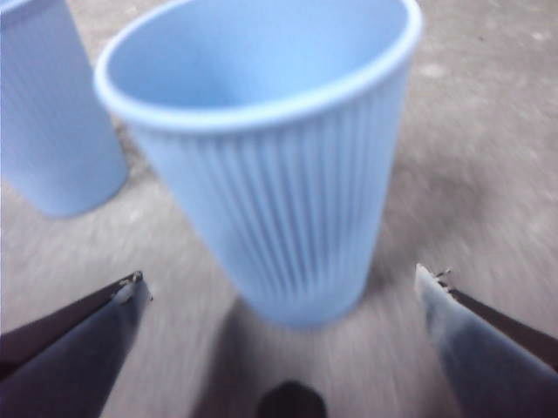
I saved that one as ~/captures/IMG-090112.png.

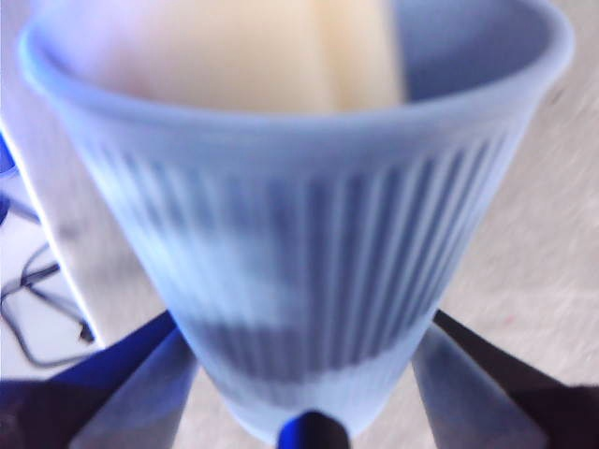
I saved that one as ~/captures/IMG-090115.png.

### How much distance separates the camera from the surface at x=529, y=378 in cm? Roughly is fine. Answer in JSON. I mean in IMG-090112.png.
{"answer_cm": 8}

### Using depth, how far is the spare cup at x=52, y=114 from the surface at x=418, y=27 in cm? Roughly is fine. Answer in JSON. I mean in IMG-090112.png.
{"answer_cm": 16}

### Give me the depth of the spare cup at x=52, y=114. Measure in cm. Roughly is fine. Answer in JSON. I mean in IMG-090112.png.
{"answer_cm": 18}

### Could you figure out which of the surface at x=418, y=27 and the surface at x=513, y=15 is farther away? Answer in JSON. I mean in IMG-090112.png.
{"answer": "surface at x=513, y=15"}

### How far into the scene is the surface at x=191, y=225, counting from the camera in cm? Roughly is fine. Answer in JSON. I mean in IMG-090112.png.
{"answer_cm": 21}

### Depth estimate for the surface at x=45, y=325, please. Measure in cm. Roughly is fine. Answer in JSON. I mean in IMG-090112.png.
{"answer_cm": 9}

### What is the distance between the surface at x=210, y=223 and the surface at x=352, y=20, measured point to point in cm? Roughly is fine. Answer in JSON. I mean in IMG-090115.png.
{"answer_cm": 9}

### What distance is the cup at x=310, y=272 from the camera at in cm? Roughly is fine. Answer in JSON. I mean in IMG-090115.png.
{"answer_cm": 7}

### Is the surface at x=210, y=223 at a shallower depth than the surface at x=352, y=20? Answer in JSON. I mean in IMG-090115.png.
{"answer": true}

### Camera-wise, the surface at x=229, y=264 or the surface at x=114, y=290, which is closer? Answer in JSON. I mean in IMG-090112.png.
{"answer": "surface at x=114, y=290"}

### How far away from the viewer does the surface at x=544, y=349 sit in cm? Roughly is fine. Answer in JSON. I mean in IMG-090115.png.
{"answer_cm": 36}

